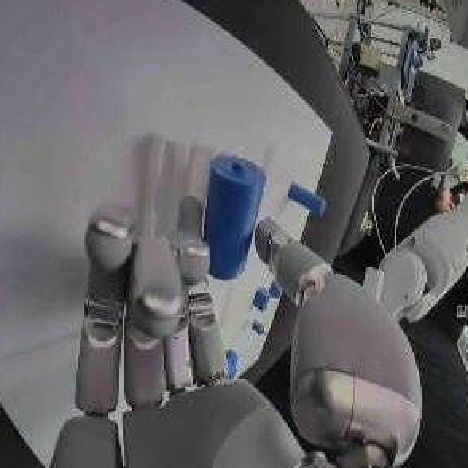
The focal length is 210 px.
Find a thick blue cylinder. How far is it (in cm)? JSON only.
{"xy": [236, 187], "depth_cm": 11.2}
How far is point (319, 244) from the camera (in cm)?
44.1
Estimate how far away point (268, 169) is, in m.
0.198
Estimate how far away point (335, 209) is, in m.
0.436
